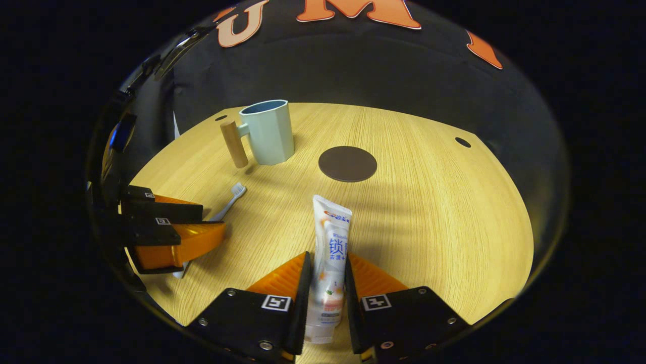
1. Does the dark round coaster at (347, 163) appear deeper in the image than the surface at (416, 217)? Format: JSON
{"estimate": true}
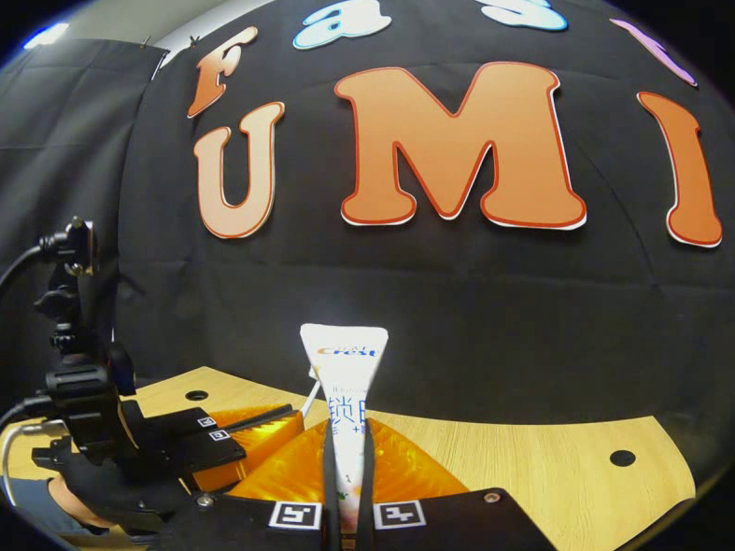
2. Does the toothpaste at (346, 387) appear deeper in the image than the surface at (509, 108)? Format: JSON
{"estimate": false}
